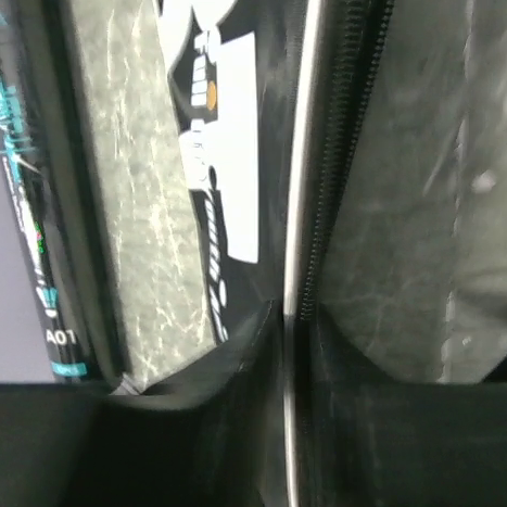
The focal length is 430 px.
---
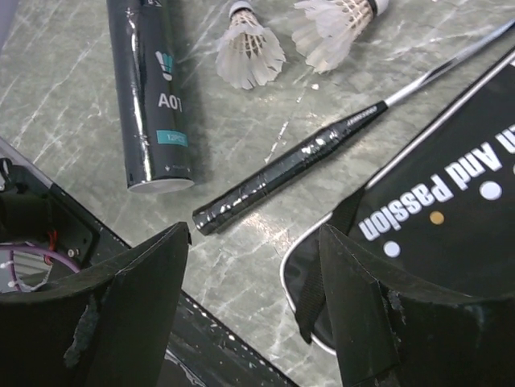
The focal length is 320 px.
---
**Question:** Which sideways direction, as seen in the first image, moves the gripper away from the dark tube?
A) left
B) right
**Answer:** B

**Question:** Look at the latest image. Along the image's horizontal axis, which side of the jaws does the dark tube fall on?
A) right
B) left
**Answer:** B

